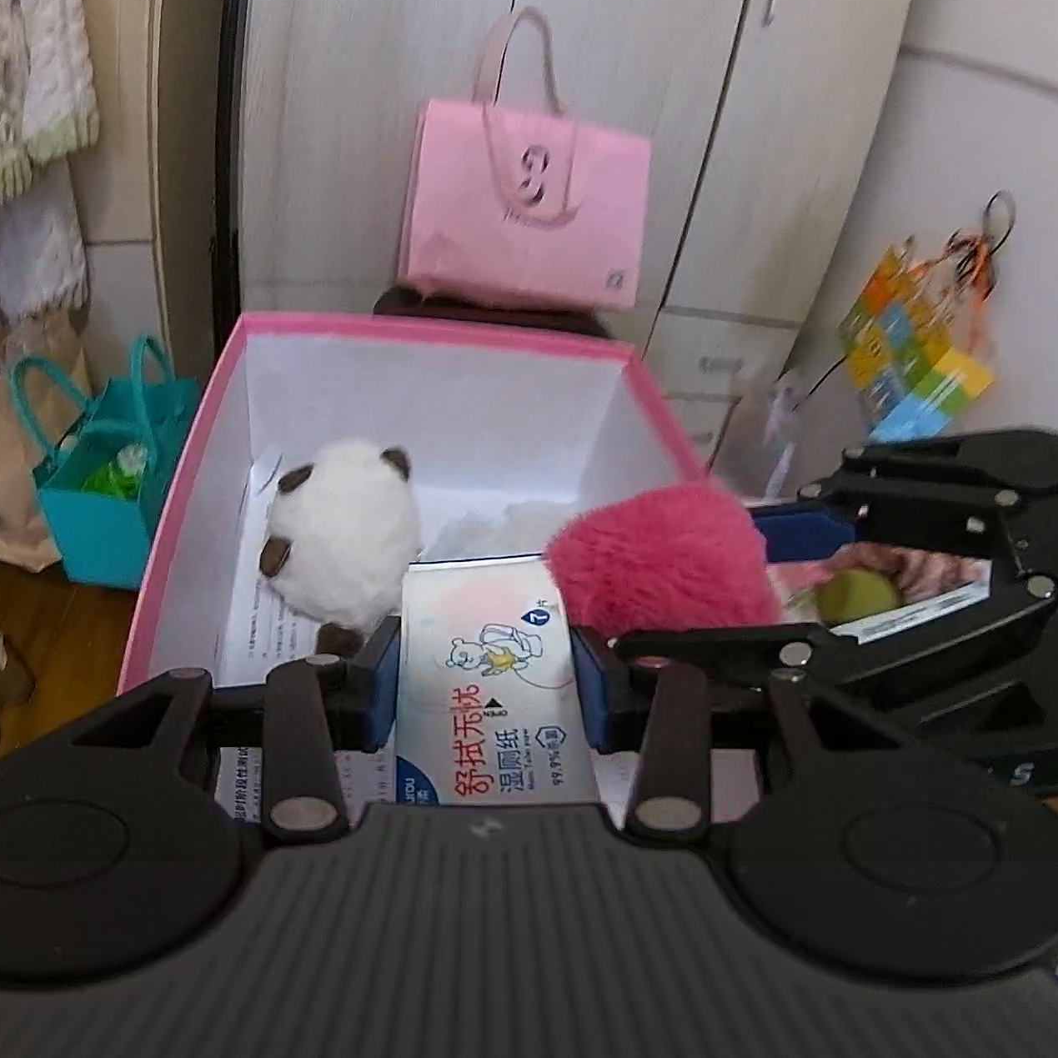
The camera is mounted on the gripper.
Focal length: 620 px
Query: In the real world, how wide is the white plush @ <347, 521>? In mm, please.
Result: It measures about 65mm.
Query: How far would I have to move to get from the pink bag @ <527, 209> to the colourful bag @ <101, 533> in a straight line? In mm, please.
Result: Best guess: 701mm.
Query: Tell me the distance from the viewpoint to the pink bag @ <527, 209>. In mm, please.
Result: Looks like 736mm.
Query: Depth-wise, which is further back, the white plush @ <347, 521> or the colourful bag @ <101, 533>?
Result: It's the colourful bag.
